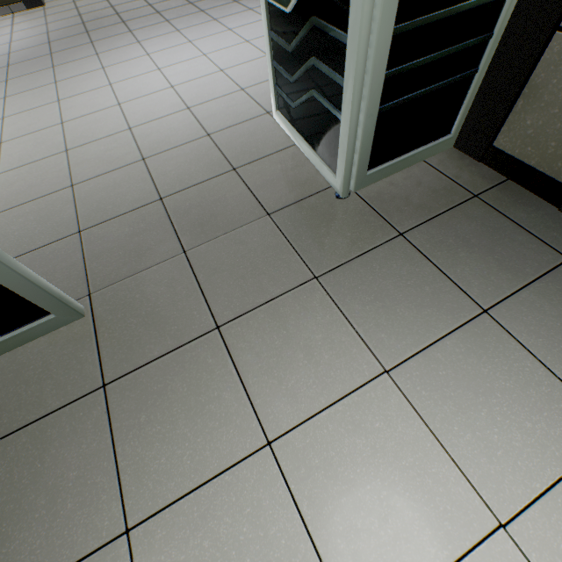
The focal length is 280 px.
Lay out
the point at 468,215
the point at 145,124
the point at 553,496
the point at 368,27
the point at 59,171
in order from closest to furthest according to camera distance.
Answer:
the point at 553,496 → the point at 368,27 → the point at 468,215 → the point at 59,171 → the point at 145,124

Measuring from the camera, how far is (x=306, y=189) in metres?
1.67

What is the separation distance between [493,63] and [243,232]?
148 cm

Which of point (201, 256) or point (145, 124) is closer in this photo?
point (201, 256)

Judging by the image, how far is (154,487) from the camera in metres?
0.94

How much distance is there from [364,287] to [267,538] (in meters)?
0.95

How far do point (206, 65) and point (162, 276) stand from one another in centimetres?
255

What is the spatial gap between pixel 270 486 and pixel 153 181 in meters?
1.81

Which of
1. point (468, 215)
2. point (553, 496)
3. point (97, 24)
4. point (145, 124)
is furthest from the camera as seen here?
point (97, 24)

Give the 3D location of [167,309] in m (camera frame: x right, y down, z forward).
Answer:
(-0.53, 0.13, 1.31)

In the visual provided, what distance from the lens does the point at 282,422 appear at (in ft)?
3.29

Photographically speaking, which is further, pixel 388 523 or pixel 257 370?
pixel 257 370

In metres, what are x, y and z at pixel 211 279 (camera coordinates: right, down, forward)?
(-0.34, -0.01, 1.38)

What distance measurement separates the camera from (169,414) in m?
1.05

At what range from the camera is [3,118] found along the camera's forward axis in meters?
2.60

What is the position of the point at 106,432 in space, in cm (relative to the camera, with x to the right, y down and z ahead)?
(-65, 56, 104)

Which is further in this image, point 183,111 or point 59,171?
point 183,111

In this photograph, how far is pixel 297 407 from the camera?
40.4 inches

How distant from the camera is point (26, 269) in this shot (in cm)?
108

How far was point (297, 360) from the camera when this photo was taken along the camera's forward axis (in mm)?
1119

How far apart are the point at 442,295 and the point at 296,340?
2.16 ft

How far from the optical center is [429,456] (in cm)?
91

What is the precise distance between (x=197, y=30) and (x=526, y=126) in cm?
379
